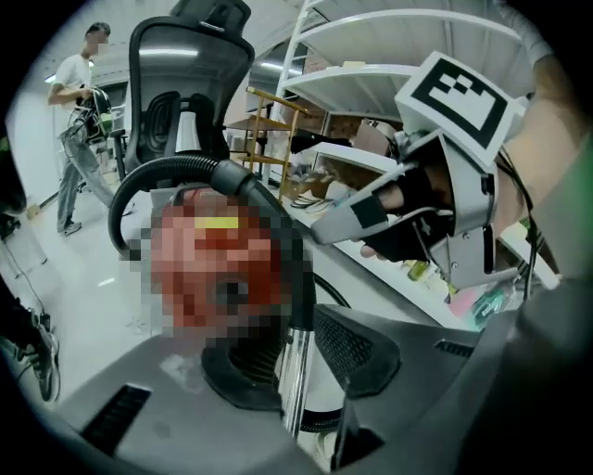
Is the spot at pixel 426,295 farther from the camera than the spot at pixel 296,134, or is it the other way around? Return JSON.
=> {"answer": "spot at pixel 296,134"}
Can you tell if the spot at pixel 359,141 is more than 30 cm away from the camera? Return JSON.
=> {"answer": true}
What's the depth to the spot at pixel 330,124? (Unit: cm) Return JSON.
=> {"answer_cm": 116}
